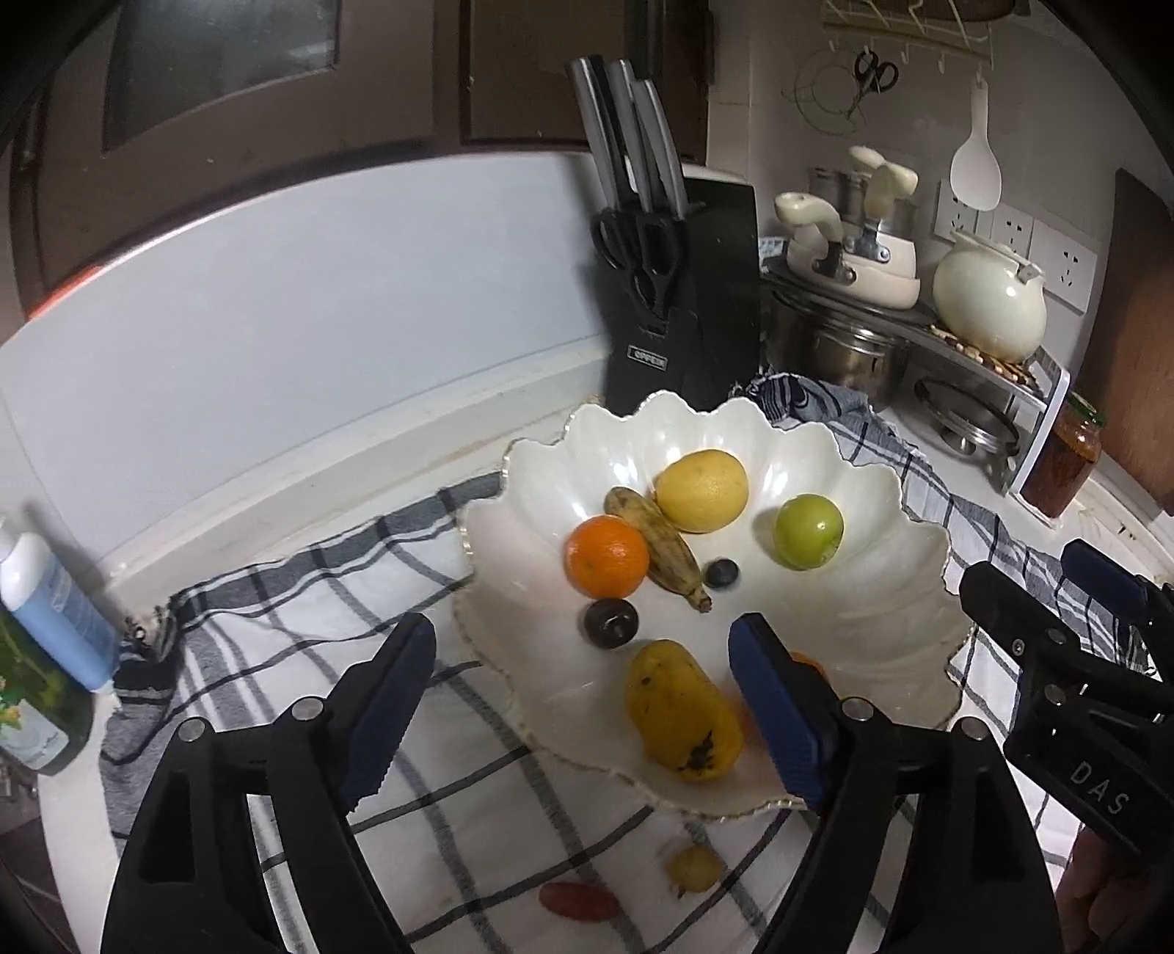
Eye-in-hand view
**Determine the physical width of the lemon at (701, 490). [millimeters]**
61 mm

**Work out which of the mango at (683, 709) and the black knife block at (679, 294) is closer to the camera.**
The mango

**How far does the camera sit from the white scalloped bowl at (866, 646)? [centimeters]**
22.0 cm

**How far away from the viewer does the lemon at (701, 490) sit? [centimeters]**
27.6 cm

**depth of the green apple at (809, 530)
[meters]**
0.255 m

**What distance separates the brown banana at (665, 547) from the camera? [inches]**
10.3 in

